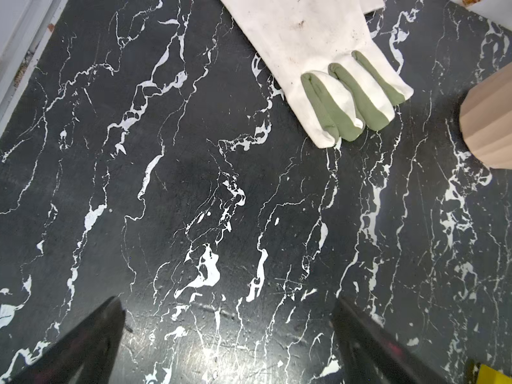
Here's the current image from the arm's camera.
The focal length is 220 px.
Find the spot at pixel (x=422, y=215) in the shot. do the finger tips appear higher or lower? lower
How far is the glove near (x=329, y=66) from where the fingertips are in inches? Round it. ~10 in
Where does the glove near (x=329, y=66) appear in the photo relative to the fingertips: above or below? above
